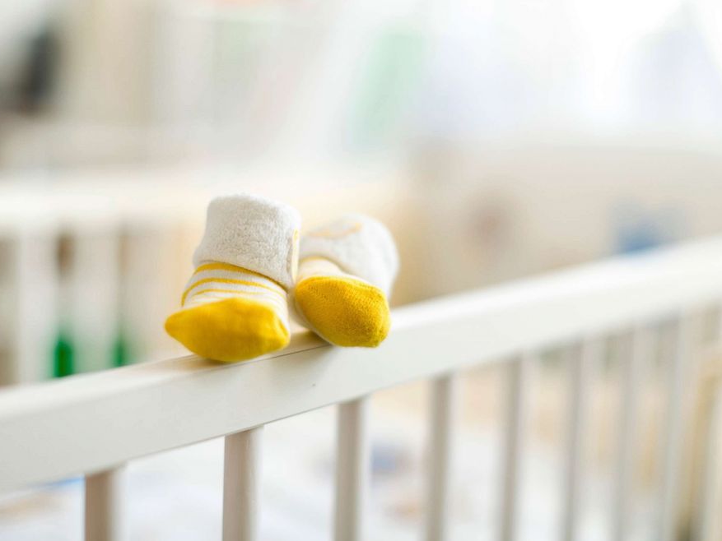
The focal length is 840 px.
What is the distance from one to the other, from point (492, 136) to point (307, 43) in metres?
0.51

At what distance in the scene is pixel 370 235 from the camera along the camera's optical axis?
0.55 m

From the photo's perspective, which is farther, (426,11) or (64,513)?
(426,11)

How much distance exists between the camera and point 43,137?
71.8 inches

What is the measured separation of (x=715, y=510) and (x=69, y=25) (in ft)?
5.18

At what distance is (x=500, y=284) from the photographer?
2078 mm

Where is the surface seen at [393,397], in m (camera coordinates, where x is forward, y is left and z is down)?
(1.76, -0.07, 0.27)

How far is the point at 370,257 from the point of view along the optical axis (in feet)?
1.75

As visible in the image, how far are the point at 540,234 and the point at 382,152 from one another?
1.64 feet

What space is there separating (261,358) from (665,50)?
5.26 ft

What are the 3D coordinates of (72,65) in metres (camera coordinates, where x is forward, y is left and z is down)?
(1.86, 0.64, -0.46)

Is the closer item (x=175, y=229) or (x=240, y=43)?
(x=175, y=229)

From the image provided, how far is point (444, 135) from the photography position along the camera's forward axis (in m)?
2.20

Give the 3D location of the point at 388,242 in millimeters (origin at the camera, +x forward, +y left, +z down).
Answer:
(560, -18, -19)

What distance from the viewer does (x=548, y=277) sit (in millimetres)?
779

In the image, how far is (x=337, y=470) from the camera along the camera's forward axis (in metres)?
0.56

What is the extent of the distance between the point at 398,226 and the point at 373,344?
1.68m

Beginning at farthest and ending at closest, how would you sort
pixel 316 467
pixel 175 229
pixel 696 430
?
1. pixel 175 229
2. pixel 316 467
3. pixel 696 430

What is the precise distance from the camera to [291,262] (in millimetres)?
483

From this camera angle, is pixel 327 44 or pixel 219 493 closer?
pixel 219 493

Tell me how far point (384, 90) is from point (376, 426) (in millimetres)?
1011

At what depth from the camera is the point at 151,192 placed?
5.40 ft

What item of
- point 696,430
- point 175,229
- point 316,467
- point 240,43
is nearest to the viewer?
point 696,430
